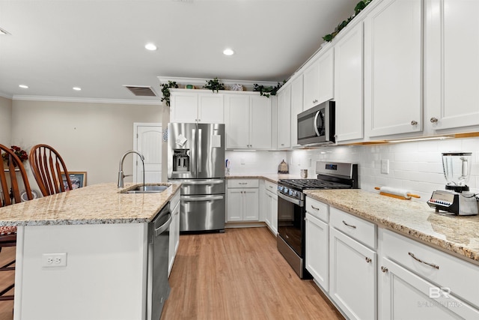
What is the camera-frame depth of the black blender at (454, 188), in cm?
132.5
